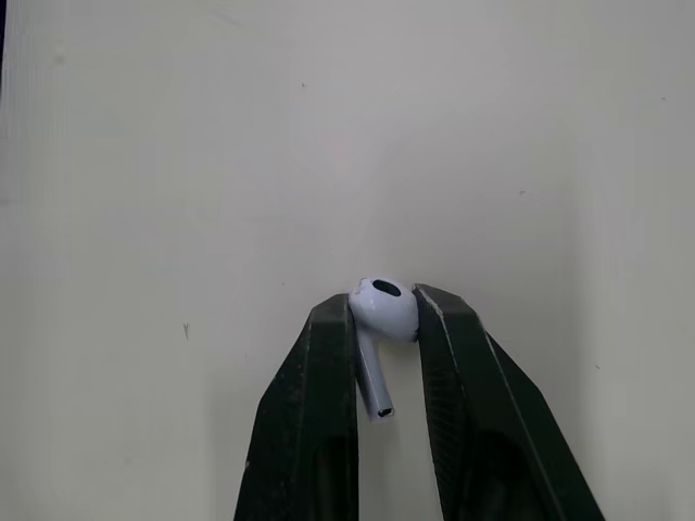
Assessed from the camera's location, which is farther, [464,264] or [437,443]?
[464,264]

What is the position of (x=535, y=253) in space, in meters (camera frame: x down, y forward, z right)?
(-0.002, 0.101, 0.044)

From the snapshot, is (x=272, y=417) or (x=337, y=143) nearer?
(x=272, y=417)

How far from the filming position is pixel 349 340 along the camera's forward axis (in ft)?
0.25

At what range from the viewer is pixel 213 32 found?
10.5cm

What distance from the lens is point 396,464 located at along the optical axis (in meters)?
0.09

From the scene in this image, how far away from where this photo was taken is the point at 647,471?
0.10 metres

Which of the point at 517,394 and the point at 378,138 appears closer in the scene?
the point at 517,394

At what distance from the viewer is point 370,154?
0.10m

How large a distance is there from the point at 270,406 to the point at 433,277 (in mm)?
51

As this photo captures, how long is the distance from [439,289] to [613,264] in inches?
1.66

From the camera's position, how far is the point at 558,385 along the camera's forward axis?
10.0 cm

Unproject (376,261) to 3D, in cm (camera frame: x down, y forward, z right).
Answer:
(0.0, 10.2, 0.6)

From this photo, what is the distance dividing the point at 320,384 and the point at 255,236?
4.8cm

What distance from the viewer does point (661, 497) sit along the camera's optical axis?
0.10m

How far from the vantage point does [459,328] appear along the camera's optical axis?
0.248ft

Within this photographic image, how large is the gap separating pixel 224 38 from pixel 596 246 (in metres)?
0.10

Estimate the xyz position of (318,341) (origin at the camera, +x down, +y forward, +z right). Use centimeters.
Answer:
(1.4, 7.5, -0.5)

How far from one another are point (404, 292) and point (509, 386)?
0.03 meters

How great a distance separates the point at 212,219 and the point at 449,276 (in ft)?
0.19

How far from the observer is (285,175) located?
0.340ft
